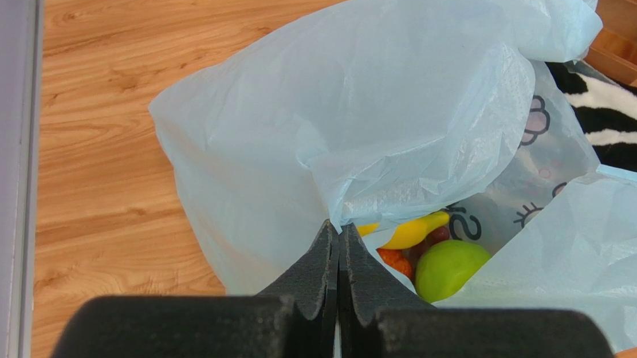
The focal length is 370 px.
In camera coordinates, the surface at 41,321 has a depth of 38.7 centimetres.
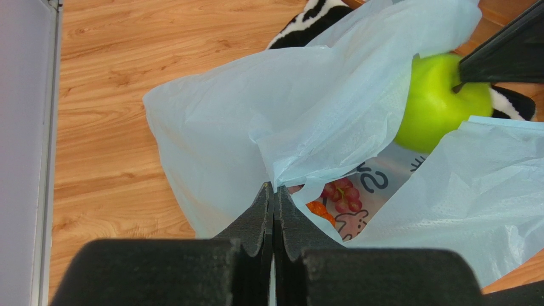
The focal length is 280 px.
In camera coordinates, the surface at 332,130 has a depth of 15.2 centimetres.
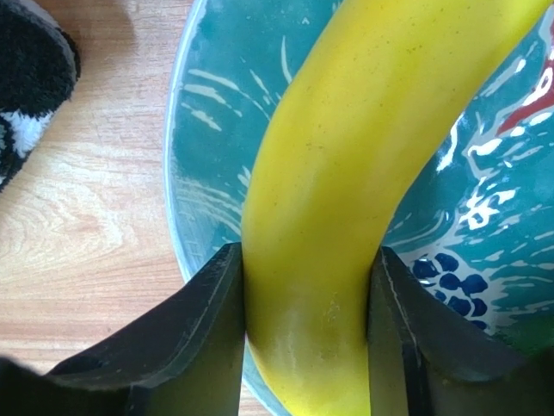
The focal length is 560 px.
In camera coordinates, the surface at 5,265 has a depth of 20.5 centimetres.
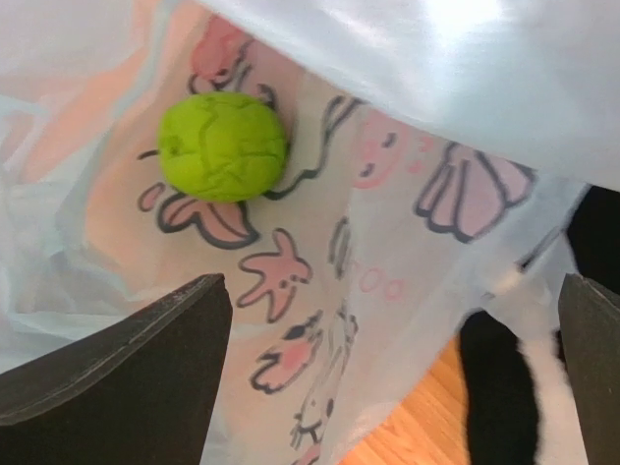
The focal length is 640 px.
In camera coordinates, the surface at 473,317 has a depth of 28.1 centimetres.
